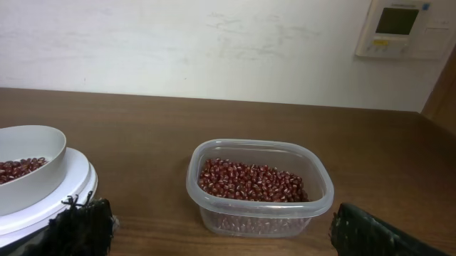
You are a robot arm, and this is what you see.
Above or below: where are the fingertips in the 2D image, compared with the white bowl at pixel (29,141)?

In the 2D image, the fingertips are below the white bowl at pixel (29,141).

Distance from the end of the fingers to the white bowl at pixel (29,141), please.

Right now, the white bowl is 12.7 inches from the gripper tips.

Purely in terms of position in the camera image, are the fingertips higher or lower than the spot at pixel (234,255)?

The fingertips are higher in the camera image.

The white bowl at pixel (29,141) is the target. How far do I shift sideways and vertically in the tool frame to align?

The sideways and vertical offset from the gripper's axis to the white bowl at pixel (29,141) is 10.0 inches left and 2.7 inches down.

